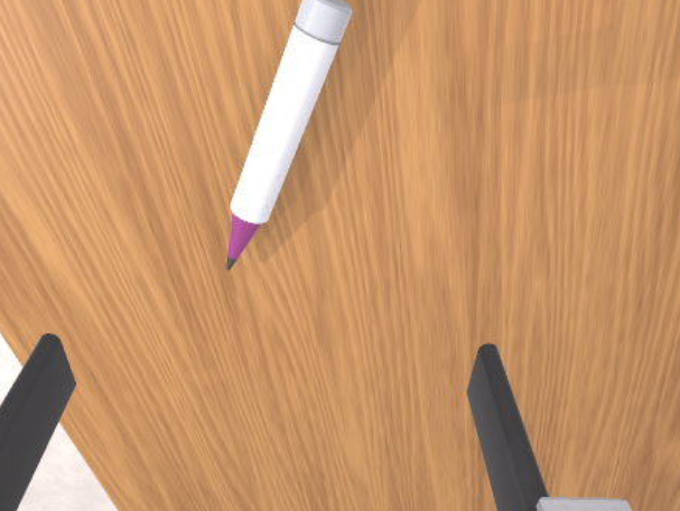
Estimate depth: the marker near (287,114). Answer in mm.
194 mm, roughly.
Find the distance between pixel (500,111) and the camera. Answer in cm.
I'd say 21.1 cm.
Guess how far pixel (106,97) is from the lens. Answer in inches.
It's about 8.2 in away.
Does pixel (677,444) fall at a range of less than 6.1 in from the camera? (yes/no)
no
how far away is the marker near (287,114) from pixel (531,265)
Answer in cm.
Looks like 13.1 cm.
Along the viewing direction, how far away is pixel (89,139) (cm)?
Approximately 21.6 cm.
